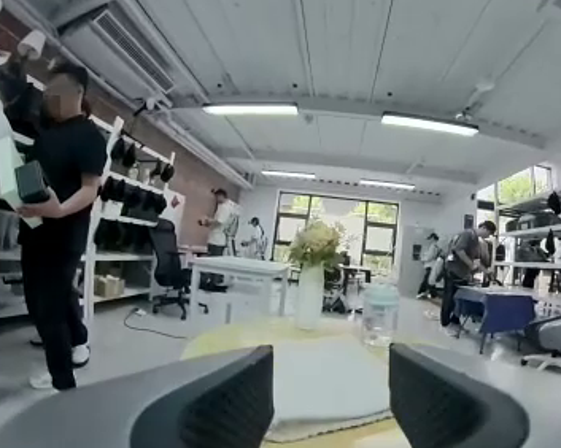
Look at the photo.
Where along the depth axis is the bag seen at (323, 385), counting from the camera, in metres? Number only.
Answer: 0.30
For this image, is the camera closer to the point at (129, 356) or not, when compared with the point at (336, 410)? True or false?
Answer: false
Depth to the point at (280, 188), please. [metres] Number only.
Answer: 5.11
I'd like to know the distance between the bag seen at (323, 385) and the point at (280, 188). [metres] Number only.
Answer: 4.91
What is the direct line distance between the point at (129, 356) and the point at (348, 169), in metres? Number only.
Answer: 4.42
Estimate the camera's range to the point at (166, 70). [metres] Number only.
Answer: 2.71
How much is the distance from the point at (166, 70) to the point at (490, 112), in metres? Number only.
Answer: 4.14
